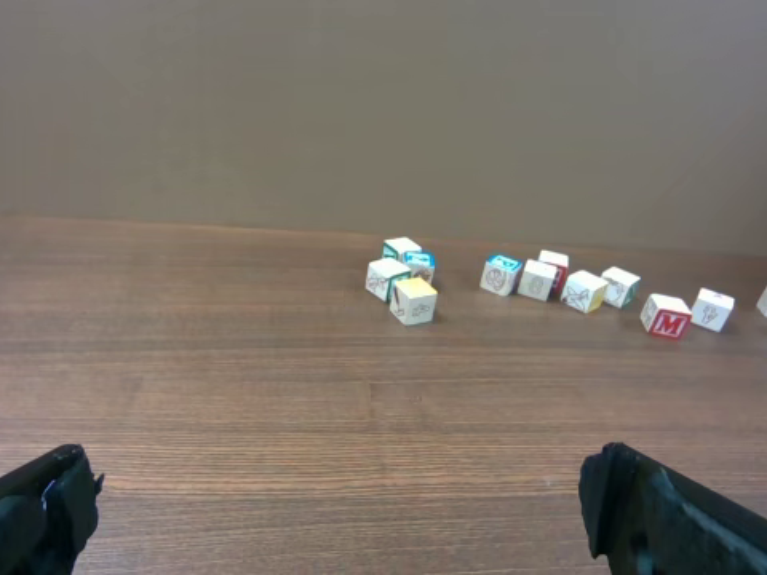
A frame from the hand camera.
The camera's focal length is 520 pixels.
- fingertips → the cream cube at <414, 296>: 37 cm
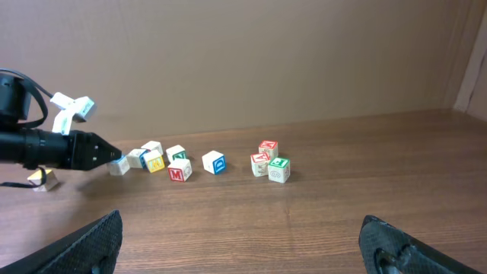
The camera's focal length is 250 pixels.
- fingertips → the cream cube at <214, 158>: 37 cm
